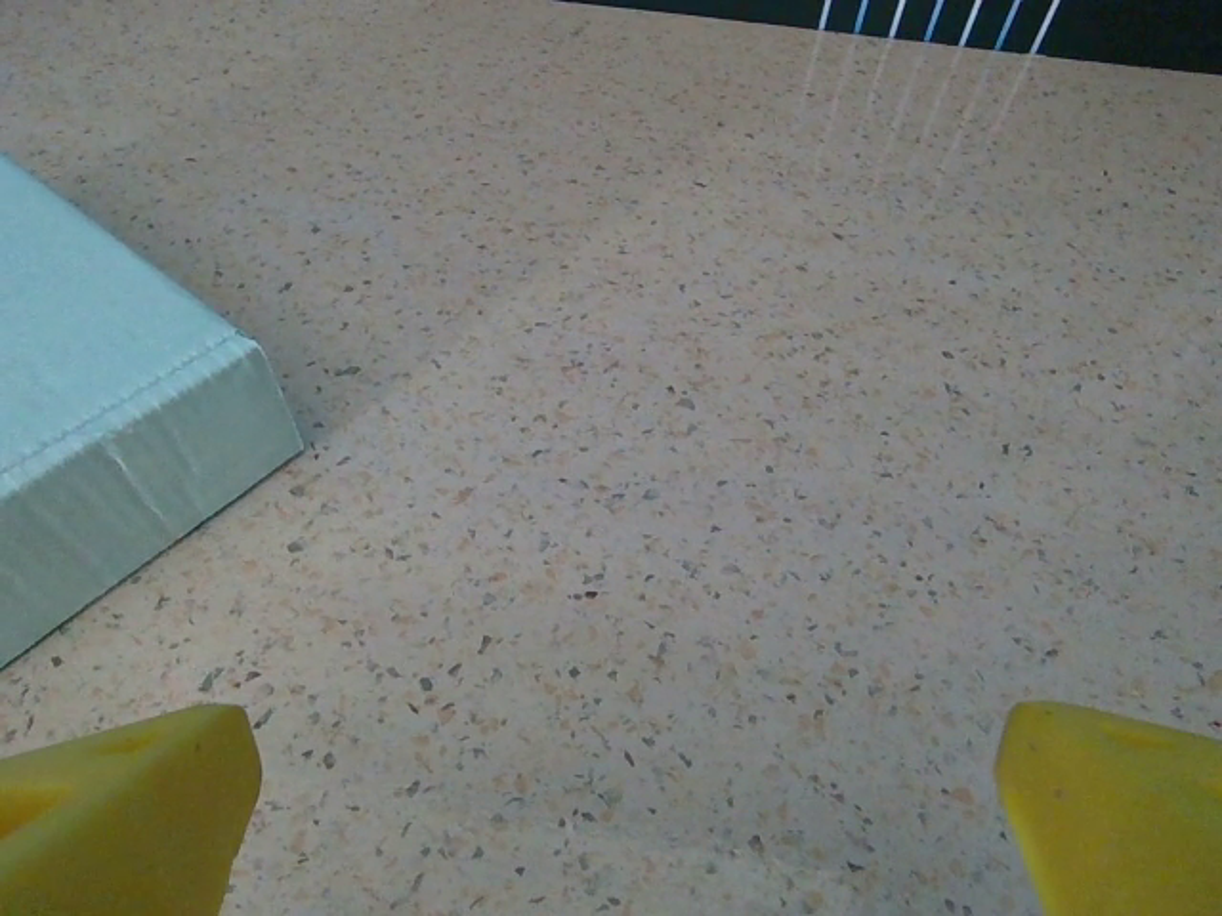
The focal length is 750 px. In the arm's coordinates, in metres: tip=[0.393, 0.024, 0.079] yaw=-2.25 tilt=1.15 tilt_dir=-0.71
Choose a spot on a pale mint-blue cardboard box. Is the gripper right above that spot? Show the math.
Pale mint-blue cardboard box: pixel (146, 415)
Where the gripper would land: (599, 866)
Gap right in the image: about -0.099 m
Gap up in the image: about 0.077 m
Image right, in the arm's axes = (cos(yaw), sin(yaw)) = (cos(-2.25), sin(-2.25)) = (-0.628, -0.778)
Image up, in the arm's axes = (-sin(yaw), cos(yaw)) = (0.778, -0.628)
Move = gap right * image right + gap up * image up = -0.099 * (-0.628, -0.778) + 0.077 * (0.778, -0.628) = (0.122, 0.029) m
Goal = tip + move = (0.393, 0.024) + (0.122, 0.029) = (0.515, 0.053) m
Distance to move = sqrt(0.122^2 + 0.029^2) = 0.125 m
Lined up (within 0.02 m)? 0.125 >= 0.02, so no
